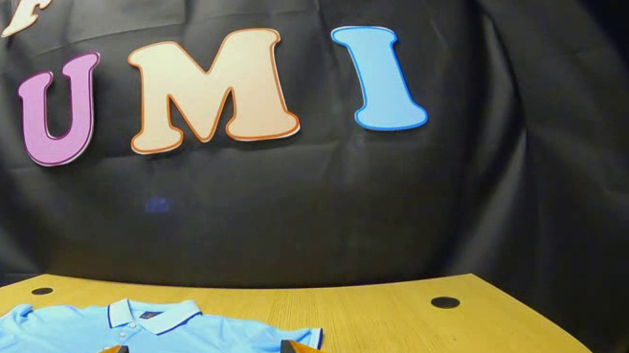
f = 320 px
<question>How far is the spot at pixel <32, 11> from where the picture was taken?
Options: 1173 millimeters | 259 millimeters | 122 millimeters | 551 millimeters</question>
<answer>551 millimeters</answer>
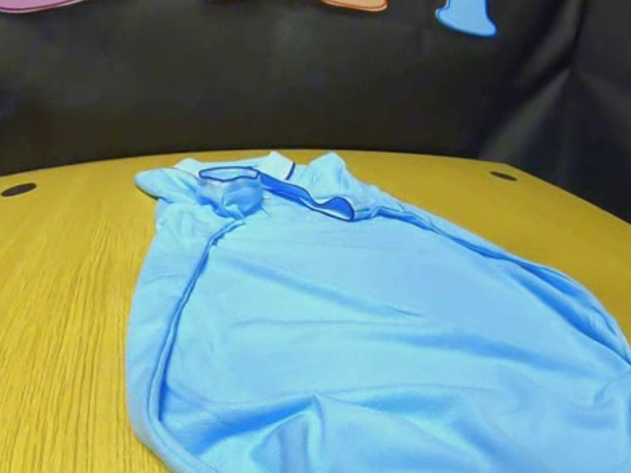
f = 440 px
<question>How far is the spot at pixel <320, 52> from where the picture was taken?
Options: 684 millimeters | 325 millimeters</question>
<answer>684 millimeters</answer>
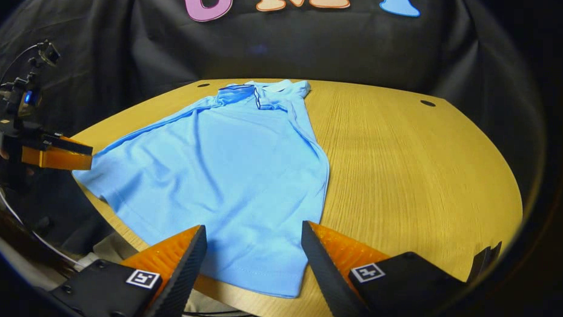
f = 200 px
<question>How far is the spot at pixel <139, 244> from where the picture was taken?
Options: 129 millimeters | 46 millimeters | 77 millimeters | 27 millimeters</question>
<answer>129 millimeters</answer>
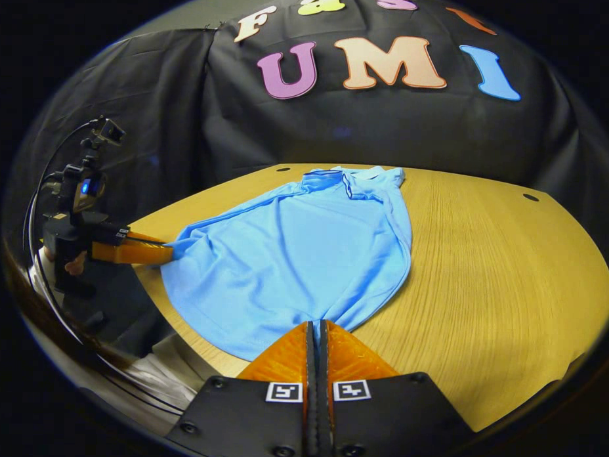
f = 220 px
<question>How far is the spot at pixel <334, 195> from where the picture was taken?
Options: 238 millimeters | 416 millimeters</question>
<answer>416 millimeters</answer>
